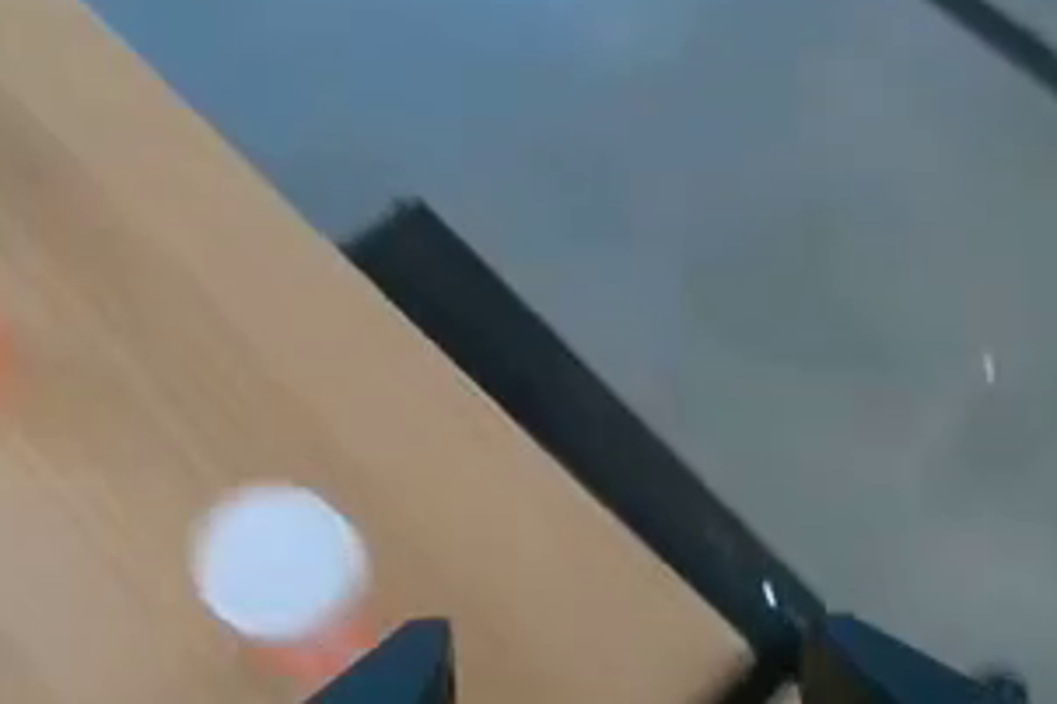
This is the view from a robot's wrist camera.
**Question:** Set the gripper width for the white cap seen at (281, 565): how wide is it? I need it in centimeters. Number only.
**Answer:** 3

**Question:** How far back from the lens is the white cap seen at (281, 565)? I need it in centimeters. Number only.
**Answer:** 19

